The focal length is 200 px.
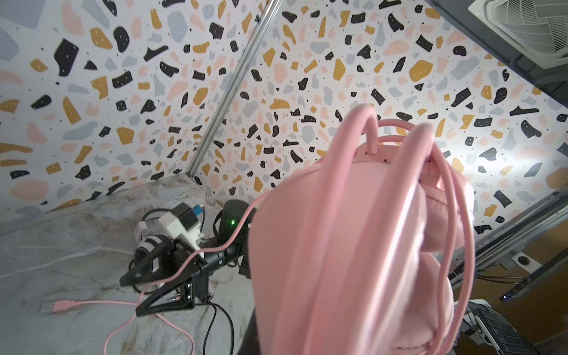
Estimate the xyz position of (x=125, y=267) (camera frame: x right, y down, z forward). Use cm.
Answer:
(-37.1, 18.1, 47.8)

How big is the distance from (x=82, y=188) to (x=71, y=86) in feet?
0.873

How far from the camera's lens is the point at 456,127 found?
2.084 ft

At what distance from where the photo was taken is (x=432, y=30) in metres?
0.608

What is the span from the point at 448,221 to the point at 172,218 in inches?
12.70

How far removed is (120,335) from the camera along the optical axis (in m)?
0.391

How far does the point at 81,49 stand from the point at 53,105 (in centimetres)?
10.8

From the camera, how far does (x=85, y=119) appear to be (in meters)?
0.422

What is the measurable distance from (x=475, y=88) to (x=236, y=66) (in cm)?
76.5

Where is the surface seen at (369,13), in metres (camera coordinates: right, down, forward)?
(0.281, -0.512, 0.628)

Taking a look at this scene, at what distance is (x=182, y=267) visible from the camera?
12.18 inches

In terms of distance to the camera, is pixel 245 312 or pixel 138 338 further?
pixel 245 312

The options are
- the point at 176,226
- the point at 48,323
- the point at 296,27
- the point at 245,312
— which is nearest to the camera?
the point at 176,226

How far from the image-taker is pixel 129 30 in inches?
15.17

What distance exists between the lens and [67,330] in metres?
0.352

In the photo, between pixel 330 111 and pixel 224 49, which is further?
pixel 330 111

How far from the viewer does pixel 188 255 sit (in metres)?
0.338

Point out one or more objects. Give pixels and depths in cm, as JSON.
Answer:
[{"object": "pink USB plug", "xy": [61, 305], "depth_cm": 36.7}]
